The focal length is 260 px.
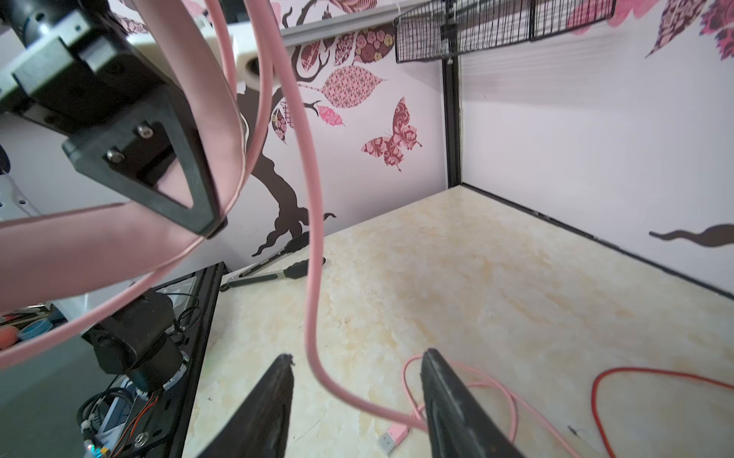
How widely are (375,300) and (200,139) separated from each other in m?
0.38

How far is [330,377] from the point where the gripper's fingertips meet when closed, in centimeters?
28.8

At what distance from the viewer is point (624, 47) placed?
15.35 inches

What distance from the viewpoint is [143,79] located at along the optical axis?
13.9 cm

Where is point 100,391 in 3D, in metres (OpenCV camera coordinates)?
(-0.414, 0.267, 0.417)

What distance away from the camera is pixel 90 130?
5.61 inches

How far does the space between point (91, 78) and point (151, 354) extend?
0.38 meters

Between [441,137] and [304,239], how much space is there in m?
0.50

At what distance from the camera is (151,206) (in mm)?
147

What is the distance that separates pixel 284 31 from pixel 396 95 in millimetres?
307

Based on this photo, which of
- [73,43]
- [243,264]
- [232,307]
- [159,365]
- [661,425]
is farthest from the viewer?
[243,264]

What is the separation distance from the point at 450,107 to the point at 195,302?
0.80 m

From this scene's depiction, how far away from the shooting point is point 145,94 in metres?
0.14

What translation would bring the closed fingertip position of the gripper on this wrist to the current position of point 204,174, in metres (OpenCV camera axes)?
(-0.085, -0.073, 0.052)

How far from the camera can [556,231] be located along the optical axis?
0.51 meters

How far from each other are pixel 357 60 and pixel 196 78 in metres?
0.60

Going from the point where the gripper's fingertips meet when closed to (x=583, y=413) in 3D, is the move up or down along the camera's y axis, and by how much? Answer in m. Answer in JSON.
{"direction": "down", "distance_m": 0.140}

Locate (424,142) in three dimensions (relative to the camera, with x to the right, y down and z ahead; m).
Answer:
(0.205, -0.210, 0.770)

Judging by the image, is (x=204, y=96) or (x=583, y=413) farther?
(x=583, y=413)

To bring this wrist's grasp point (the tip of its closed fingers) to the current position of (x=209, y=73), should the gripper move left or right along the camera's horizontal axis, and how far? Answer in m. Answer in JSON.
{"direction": "left", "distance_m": 0.065}

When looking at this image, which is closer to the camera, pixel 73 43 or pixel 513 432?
pixel 73 43

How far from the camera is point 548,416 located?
0.27 meters

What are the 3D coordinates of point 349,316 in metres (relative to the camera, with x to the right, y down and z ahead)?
(-0.012, 0.160, 0.442)

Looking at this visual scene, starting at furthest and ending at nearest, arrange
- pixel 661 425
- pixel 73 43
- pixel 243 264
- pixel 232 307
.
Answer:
pixel 243 264, pixel 232 307, pixel 661 425, pixel 73 43

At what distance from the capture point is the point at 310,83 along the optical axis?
0.62m

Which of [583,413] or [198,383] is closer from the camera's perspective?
[583,413]

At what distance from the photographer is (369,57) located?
641 millimetres
